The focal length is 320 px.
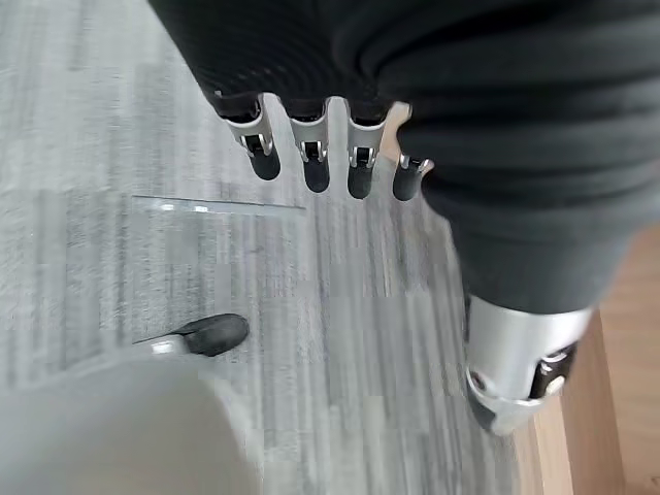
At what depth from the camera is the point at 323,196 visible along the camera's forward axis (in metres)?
0.687

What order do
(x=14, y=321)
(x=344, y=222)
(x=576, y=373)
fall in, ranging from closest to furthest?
1. (x=14, y=321)
2. (x=344, y=222)
3. (x=576, y=373)

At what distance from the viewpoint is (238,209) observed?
23.96 inches

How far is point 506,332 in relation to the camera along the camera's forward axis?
70 millimetres

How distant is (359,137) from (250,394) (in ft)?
1.740

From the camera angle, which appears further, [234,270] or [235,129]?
[234,270]

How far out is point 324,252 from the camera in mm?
668

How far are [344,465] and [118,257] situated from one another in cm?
54.9

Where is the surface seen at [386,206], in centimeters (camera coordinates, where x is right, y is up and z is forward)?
(11.5, 13.8, 75.0)

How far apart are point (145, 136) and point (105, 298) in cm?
28.4

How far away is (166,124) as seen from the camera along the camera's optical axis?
581mm

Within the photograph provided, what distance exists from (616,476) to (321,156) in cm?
116.8

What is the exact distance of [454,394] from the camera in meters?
0.748

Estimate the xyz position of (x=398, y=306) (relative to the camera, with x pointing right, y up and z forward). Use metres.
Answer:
(0.139, -0.093, 0.723)

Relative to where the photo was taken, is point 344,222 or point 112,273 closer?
point 112,273

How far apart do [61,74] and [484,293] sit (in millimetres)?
745

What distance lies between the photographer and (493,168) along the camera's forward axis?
5.4cm

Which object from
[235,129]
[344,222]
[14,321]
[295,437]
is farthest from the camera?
[344,222]

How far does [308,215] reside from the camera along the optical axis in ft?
2.187

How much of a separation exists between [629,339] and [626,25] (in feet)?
3.682

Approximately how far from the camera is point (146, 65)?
585 mm

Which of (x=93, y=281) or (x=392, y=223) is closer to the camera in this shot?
(x=93, y=281)

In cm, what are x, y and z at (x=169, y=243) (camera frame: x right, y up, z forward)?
(-28.6, 3.7, 55.3)
